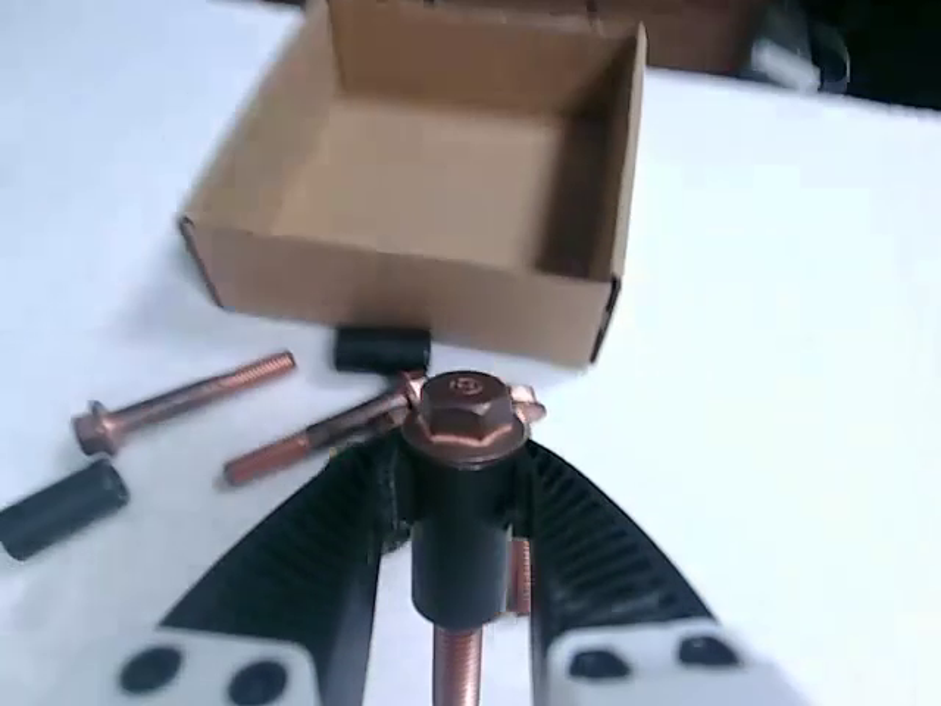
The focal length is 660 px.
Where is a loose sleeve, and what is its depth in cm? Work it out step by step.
Pixel: (384, 349)
Opposite edges: (333, 351), (430, 351)
Size in pixels = 430 - 333 = 97 px
True size: about 3.5 cm
Depth = focal length * true size / size in pixels = 660 * 3.5 / 97 = 23.8 cm
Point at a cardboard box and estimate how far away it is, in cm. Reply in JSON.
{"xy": [399, 287], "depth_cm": 23.4}
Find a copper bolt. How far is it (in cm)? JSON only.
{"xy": [466, 414], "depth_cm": 11.3}
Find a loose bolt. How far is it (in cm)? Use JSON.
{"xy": [310, 436], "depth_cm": 22.7}
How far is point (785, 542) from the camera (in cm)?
21.7
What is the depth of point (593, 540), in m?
0.100
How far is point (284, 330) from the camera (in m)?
0.263
